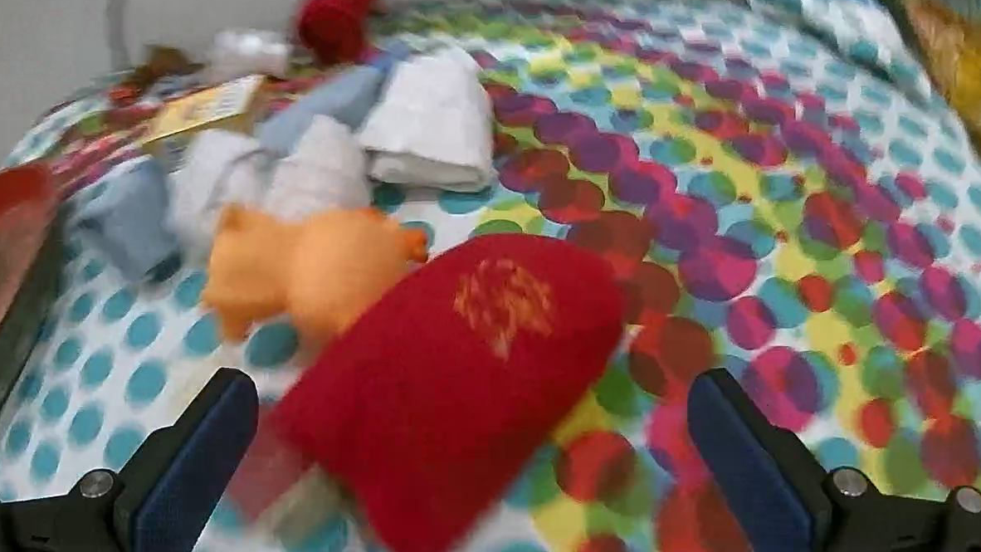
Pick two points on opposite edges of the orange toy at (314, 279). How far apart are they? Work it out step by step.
Actual size ≈ 4.7 cm
Opposite edges: (314, 345), (316, 212)
Apparent size = √((316 - 314)² + (345 - 212)²) = 133 px
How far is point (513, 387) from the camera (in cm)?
12.6
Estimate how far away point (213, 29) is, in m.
0.443
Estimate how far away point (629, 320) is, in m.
0.178
